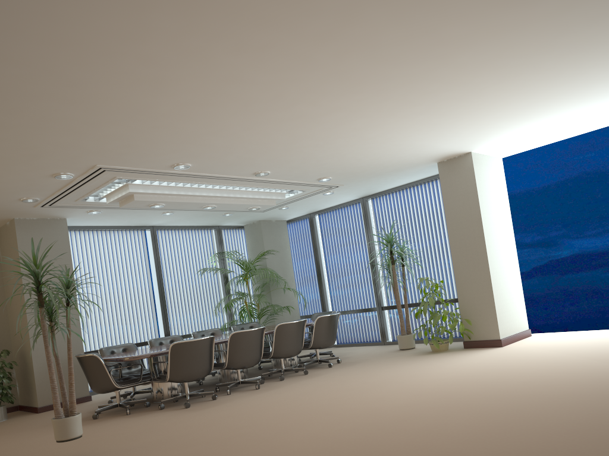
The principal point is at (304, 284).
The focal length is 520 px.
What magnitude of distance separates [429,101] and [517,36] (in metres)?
1.32

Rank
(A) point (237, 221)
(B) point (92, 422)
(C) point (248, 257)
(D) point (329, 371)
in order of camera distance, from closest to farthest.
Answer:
1. (B) point (92, 422)
2. (D) point (329, 371)
3. (A) point (237, 221)
4. (C) point (248, 257)

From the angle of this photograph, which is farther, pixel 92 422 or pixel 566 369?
pixel 92 422

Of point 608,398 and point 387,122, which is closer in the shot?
point 608,398

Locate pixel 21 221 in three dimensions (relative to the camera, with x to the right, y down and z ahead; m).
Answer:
(-4.42, -0.98, 8.20)

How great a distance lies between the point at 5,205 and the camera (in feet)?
24.0

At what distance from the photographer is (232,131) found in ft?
18.4

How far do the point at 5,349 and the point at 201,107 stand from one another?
6156 mm

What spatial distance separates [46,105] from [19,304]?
4.95 metres

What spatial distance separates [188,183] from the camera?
25.5 ft

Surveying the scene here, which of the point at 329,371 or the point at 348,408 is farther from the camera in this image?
the point at 329,371

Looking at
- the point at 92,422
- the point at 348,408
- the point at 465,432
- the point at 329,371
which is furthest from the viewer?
the point at 329,371

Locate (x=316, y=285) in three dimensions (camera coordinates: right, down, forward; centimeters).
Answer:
(28, 4, 1201)

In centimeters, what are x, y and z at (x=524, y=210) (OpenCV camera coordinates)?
(1341, -448, 3202)

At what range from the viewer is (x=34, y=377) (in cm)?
807

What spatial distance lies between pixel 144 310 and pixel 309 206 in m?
3.92

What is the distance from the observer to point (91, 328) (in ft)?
31.3

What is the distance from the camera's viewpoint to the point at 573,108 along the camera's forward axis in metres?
6.59

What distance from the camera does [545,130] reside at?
24.4 feet

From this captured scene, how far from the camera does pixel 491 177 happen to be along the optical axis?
27.8 ft

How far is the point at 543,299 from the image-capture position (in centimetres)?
3171

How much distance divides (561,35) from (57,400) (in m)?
5.39

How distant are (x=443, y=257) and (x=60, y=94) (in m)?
7.20
